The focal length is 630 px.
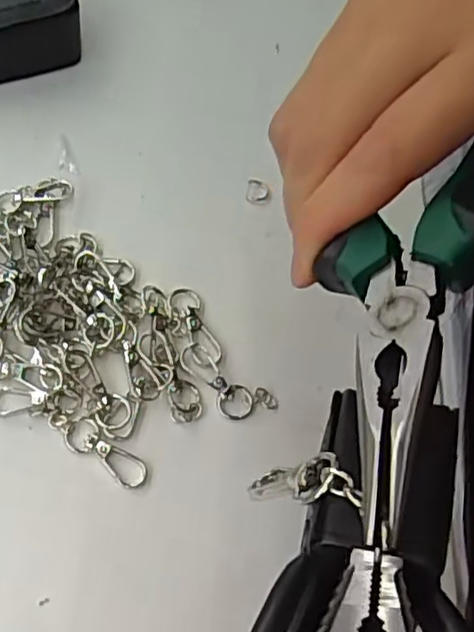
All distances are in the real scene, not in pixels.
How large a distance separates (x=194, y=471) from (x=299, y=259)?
11.1cm

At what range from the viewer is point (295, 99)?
205 mm

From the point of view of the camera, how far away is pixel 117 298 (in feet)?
0.947

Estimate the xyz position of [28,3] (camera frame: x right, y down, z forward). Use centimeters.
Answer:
(-10.5, -15.3, 31.9)

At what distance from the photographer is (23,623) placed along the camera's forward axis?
223 mm

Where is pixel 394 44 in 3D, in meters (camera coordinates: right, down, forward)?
(0.038, -0.069, 0.182)

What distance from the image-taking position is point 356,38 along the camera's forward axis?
19.4cm

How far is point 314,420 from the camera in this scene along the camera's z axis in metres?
0.280

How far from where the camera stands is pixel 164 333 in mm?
287

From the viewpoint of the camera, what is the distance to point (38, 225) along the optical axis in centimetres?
30.3

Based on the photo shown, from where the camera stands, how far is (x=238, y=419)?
27.7 centimetres

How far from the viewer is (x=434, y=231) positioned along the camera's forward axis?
178 mm

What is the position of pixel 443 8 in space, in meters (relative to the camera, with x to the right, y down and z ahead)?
(0.049, -0.075, 0.178)

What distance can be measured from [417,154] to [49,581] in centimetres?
19.4
